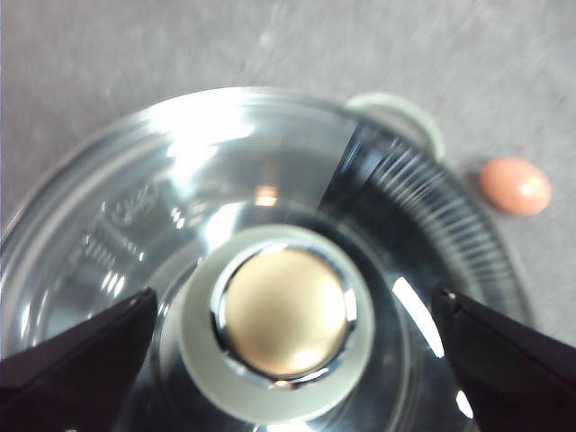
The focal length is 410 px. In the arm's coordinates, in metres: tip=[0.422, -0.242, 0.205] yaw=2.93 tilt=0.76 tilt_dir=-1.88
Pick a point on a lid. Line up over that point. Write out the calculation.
Lid: at (136, 226)
Going straight down, the gripper lands at: (294, 299)
Gap right in the picture ~ -0.079 m
Gap up in the picture ~ 0.055 m
Picture right, in the arm's axes = (cos(yaw), sin(yaw)) = (cos(2.93), sin(2.93)) = (-0.978, 0.210)
Picture up, in the arm's axes = (-sin(yaw), cos(yaw)) = (-0.210, -0.978)
Move = gap right * picture right + gap up * picture up = -0.079 * (-0.978, 0.210) + 0.055 * (-0.210, -0.978) = (0.066, -0.070) m
Target = tip + move = (0.422, -0.242) + (0.066, -0.070) = (0.488, -0.312) m
Distance to move = sqrt(0.066**2 + (-0.070)**2) = 0.096 m
Already lined up (within 0.02 m)? 0.096 >= 0.02, so no
